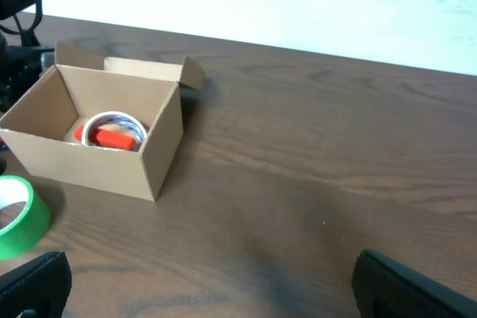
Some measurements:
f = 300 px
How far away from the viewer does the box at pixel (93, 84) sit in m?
0.442
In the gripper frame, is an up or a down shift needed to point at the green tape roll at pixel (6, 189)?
down
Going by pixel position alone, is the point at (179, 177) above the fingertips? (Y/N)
Y
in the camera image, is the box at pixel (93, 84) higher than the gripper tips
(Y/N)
Y
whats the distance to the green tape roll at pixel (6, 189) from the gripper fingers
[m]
0.381
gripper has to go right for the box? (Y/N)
N
